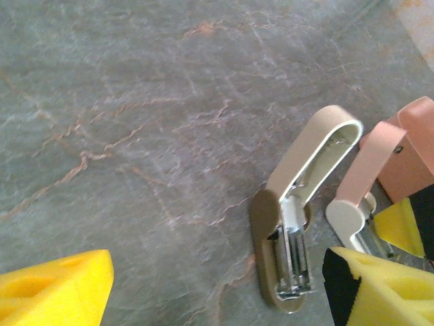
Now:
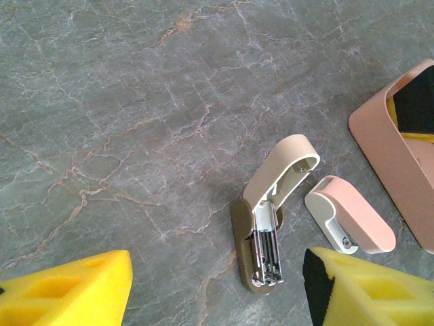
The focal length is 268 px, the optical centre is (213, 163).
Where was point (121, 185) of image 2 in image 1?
[129, 156]
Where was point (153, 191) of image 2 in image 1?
[165, 170]
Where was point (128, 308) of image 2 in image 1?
[119, 307]
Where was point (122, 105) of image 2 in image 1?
[140, 79]
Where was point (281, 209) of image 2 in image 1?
[309, 205]
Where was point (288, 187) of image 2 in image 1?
[319, 176]
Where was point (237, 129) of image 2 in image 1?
[255, 128]
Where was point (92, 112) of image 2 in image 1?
[108, 78]
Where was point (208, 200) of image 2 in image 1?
[224, 191]
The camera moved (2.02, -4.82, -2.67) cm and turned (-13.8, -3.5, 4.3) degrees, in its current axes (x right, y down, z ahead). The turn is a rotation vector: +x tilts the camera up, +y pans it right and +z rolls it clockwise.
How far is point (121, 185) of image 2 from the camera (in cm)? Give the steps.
In image 1: (129, 156)
Lens distortion: small
Without the rotation = (129, 156) rotated by (13.8, 3.5, -4.3) degrees = (142, 96)
Parallax in y = 96 − 185 = -89 px
Pixels from centre = 96 − 163 = -67 px
Depth = (focal length × move down − pixels from centre × move ahead) ÷ parallax = (268 × (-4.82) − (-67) × (-2.67)) ÷ (-89) = (-1291.76 − 178.89) ÷ (-89) = -1470.65 ÷ (-89) = 16.5 cm
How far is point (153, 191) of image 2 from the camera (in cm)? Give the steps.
In image 1: (165, 170)
Lens distortion: small
Without the rotation = (165, 170) rotated by (13.8, 3.5, -4.3) degrees = (179, 108)
Parallax in y = 108 − 191 = -83 px
Pixels from centre = 108 − 163 = -55 px
Depth = (focal length × move down − pixels from centre × move ahead) ÷ parallax = (268 × (-4.82) − (-55) × (-2.67)) ÷ (-83) = (-1291.76 − 146.85) ÷ (-83) = -1438.61 ÷ (-83) = 17.3 cm
